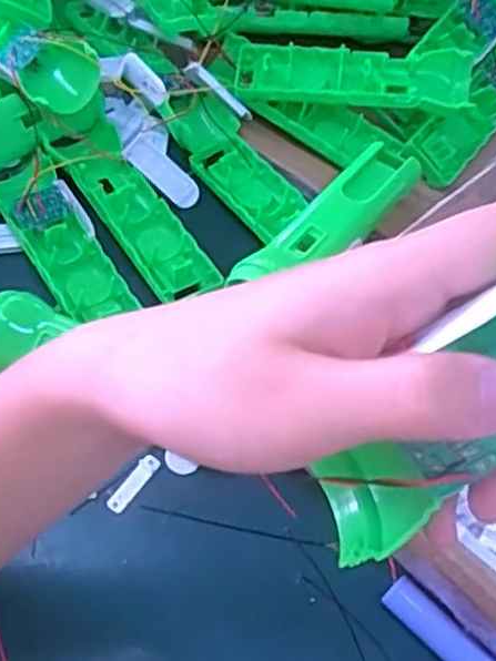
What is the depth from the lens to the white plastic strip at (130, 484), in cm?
42.3
